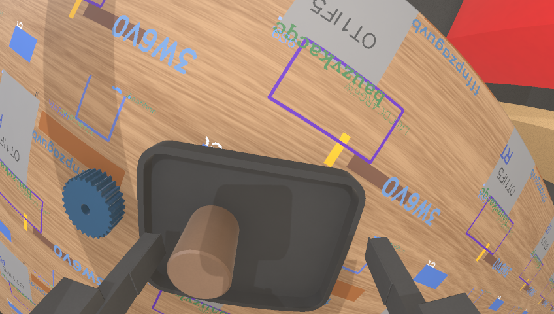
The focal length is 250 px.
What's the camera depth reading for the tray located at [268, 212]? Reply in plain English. Relative to the camera, the tray located at [268, 212] sits at a depth of 13.5 cm.
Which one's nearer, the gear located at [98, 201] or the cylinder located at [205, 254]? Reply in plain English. The nearer to the camera, of the gear located at [98, 201] and the cylinder located at [205, 254], is the cylinder.
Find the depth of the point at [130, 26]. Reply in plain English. The estimated depth of the point at [130, 26] from the camera is 10.8 cm.
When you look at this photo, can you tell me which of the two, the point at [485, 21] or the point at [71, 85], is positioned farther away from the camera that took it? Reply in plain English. Comparing the point at [485, 21] with the point at [71, 85], the object at greater depth is the point at [485, 21].
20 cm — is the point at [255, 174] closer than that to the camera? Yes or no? yes
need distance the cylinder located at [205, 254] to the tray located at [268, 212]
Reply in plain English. Measured in 3D, the distance from the cylinder located at [205, 254] to the tray located at [268, 212] is 5.0 cm.
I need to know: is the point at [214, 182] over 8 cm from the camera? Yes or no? yes
